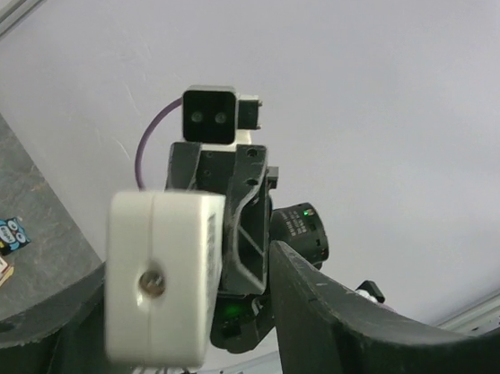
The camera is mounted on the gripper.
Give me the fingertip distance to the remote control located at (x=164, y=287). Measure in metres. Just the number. 0.071
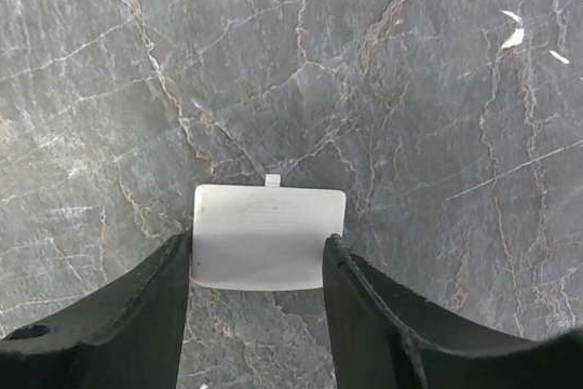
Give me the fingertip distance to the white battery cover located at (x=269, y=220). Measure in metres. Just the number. 0.008
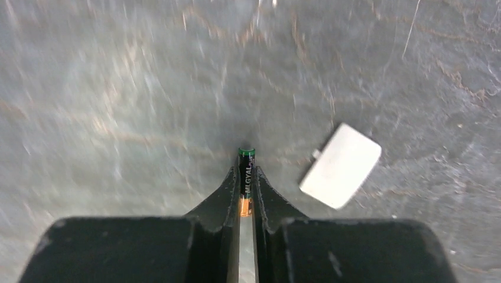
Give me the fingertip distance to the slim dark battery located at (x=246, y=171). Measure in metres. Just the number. 0.014
